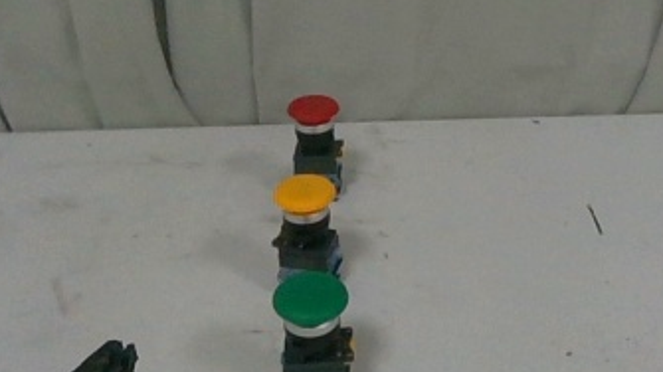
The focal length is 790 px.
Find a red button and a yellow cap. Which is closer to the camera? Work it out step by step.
Red button: at (309, 109), depth: about 58.1 cm
Yellow cap: at (301, 192), depth: about 48.5 cm
Depths: 48.5 < 58.1
Closer: yellow cap
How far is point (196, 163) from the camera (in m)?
0.671
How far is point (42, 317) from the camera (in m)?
0.511
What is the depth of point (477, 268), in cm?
53.9
